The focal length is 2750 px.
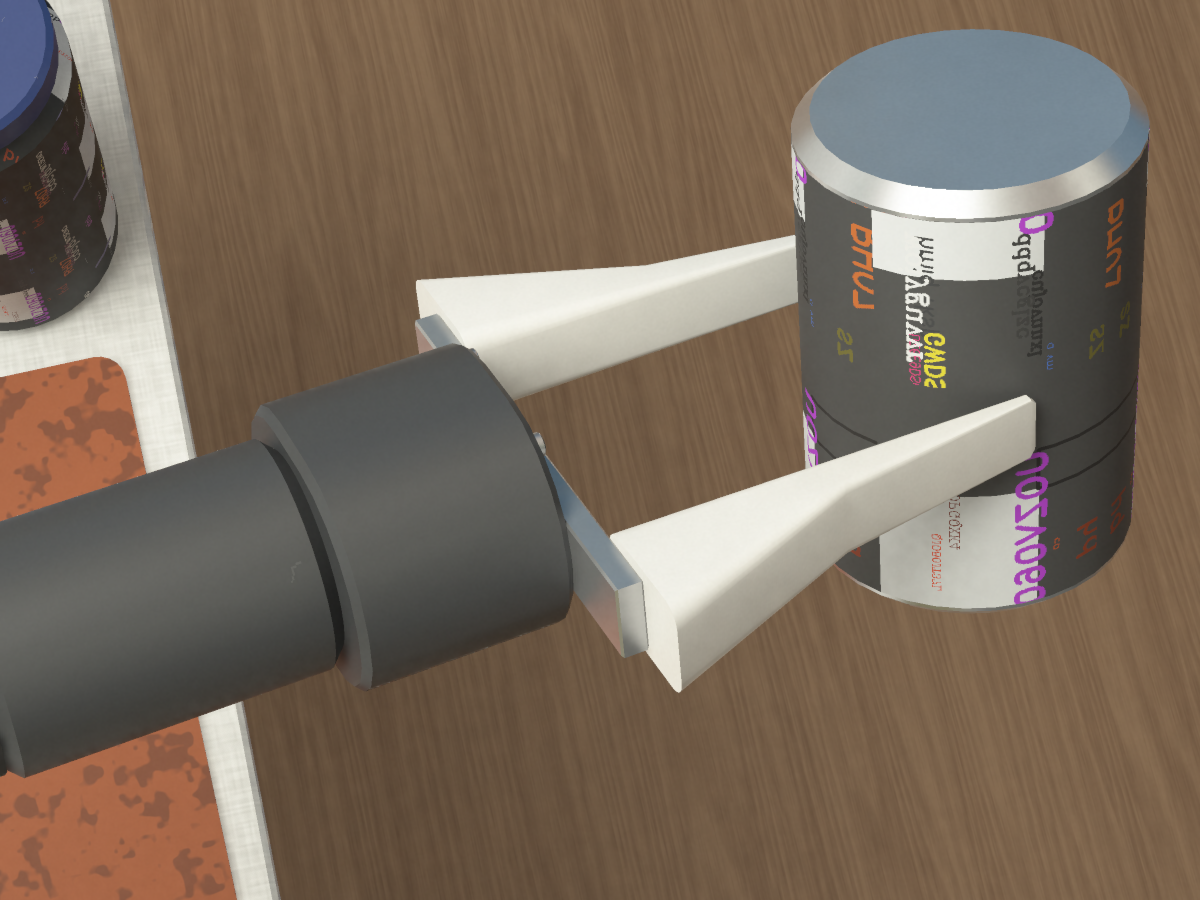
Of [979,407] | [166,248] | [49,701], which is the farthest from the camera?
[166,248]

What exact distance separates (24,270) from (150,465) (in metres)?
0.08

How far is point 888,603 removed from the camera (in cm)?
180.3

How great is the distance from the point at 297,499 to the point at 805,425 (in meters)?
0.13

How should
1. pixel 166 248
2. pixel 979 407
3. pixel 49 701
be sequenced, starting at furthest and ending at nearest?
pixel 166 248 → pixel 979 407 → pixel 49 701

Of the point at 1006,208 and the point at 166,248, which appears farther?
the point at 166,248

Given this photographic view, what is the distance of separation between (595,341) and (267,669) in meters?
0.12

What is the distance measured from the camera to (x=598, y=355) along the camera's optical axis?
2.007ft

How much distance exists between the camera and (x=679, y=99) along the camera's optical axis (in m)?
1.91

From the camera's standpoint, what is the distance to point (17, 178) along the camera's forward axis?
84.0 cm

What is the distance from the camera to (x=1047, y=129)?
1.836 feet

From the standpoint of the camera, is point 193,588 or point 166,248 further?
point 166,248

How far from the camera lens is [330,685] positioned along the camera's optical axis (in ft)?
5.80

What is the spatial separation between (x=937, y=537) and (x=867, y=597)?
1.22 m

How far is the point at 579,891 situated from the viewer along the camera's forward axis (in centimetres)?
173.3

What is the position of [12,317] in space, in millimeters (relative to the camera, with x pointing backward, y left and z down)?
(-932, 199, -45)

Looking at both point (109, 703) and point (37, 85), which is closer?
point (109, 703)

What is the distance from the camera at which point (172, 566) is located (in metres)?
0.53

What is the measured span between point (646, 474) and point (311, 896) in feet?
1.16

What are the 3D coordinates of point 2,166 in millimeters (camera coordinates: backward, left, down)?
(-829, 180, -86)

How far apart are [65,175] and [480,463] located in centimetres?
36.9

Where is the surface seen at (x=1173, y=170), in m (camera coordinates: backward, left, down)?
(-1.912, -0.399, -0.195)

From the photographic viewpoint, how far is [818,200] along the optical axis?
0.56 metres
